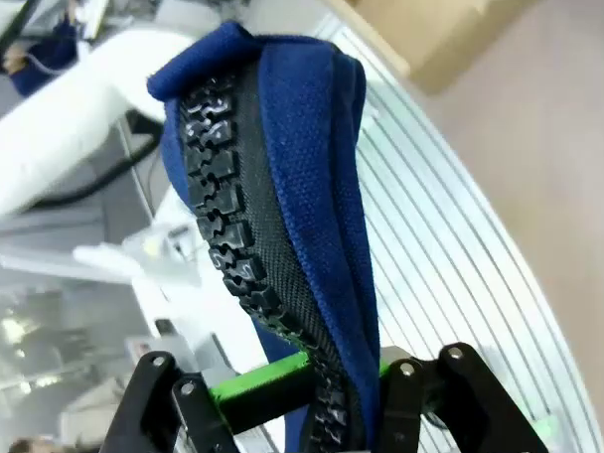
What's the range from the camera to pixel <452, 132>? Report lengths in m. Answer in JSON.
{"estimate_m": 0.383}
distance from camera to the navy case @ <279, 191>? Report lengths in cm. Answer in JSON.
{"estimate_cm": 7.9}
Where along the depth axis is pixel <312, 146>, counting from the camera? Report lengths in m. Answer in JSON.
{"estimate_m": 0.080}
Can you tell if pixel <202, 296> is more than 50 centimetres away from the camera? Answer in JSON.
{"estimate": true}
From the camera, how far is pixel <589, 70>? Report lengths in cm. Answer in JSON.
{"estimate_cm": 26.2}
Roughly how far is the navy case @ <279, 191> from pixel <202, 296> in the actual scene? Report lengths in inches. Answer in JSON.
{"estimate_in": 32.2}
